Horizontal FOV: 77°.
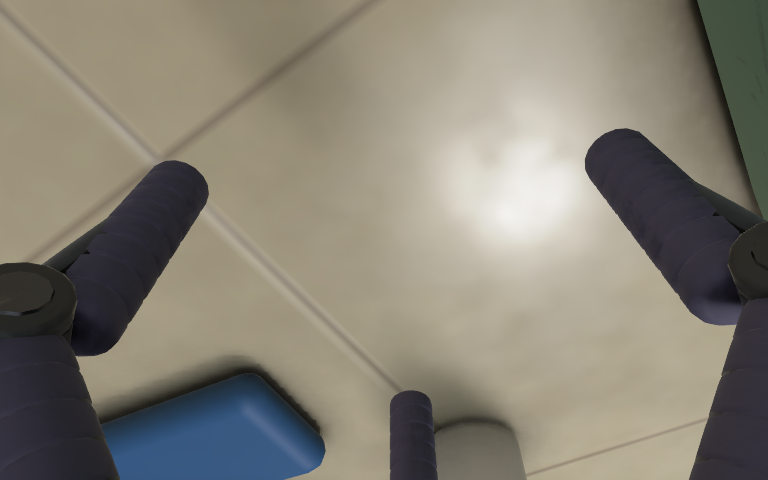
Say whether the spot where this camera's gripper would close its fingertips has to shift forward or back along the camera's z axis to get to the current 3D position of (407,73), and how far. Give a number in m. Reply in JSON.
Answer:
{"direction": "forward", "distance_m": 0.079}

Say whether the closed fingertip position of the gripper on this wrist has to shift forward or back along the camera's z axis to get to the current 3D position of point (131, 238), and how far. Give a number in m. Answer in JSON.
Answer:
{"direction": "back", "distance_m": 0.042}

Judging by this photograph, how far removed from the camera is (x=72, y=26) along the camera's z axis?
200mm

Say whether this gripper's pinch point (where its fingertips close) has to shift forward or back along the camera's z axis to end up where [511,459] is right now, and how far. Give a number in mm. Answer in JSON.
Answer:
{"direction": "forward", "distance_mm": 203}

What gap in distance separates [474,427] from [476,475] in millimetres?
35

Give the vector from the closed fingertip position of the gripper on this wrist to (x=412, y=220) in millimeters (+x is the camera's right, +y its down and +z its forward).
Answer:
(11, -17, 123)

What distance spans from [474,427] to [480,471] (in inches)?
1.26

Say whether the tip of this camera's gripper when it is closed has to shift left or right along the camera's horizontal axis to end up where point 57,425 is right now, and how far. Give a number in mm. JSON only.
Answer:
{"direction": "left", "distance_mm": 44}

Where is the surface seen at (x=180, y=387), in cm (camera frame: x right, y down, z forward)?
(-14.1, 10.2, 33.7)

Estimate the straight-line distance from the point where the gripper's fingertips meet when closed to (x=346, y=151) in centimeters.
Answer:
11.4

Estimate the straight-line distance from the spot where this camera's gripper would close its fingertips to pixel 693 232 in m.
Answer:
0.07

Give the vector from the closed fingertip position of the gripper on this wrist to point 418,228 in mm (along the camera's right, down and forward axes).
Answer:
(14, -13, 126)

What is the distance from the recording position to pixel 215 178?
0.789 ft

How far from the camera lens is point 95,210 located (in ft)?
0.83

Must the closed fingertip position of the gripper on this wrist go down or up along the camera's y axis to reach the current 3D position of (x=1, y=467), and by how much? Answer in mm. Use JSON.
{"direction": "down", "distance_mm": 19}

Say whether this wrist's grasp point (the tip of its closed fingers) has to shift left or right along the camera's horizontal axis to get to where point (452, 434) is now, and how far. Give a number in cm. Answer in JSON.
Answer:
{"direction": "right", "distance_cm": 4.4}

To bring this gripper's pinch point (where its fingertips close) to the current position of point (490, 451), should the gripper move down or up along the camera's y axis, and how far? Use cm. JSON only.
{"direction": "down", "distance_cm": 13.7}

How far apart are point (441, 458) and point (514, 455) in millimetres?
51

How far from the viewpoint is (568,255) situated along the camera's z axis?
26.5 centimetres

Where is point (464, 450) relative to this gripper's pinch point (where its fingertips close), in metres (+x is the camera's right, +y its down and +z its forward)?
(0.051, 0.137, 0.203)
